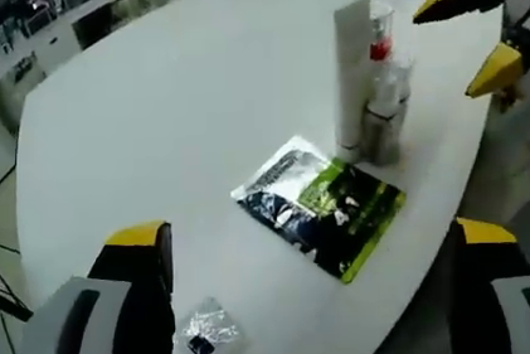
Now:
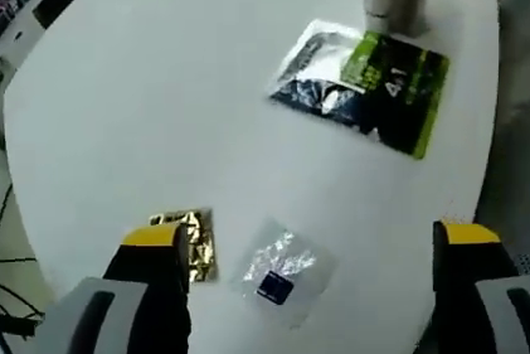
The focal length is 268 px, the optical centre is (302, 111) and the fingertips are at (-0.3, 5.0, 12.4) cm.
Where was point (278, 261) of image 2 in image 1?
[210, 328]
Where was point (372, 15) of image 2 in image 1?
[341, 145]
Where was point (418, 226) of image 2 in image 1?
[329, 337]
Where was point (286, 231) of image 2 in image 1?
[220, 309]
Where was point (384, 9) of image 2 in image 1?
[352, 141]
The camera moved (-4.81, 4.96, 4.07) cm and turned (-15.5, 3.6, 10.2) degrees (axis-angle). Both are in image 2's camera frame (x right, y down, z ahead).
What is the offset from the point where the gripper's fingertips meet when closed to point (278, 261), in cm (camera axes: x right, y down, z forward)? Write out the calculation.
Match in image 1: (210, 328)
Lens distortion: too large to triangulate
Estimated depth ≈ 17.6 cm
Right of the camera ≈ -1.8 cm
Down from the camera ≈ 11.1 cm
From the fingertips = (right, down, depth) − fingertips = (-1.8, 11.1, 17.6) − (-0.3, 5.0, 12.4) = (-1.5, 6.1, 5.2) cm
Is that point where the fingertips would close? no
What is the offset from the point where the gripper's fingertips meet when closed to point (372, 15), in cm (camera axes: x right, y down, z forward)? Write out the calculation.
Match in image 1: (341, 145)
Lens distortion: too large to triangulate
Estimated depth ≈ 25.2 cm
Right of the camera ≈ 7.0 cm
Down from the camera ≈ -9.7 cm
From the fingertips = (right, down, depth) − fingertips = (7.0, -9.7, 25.2) − (-0.3, 5.0, 12.4) = (7.3, -14.7, 12.8) cm
Is that point where the fingertips would close? no
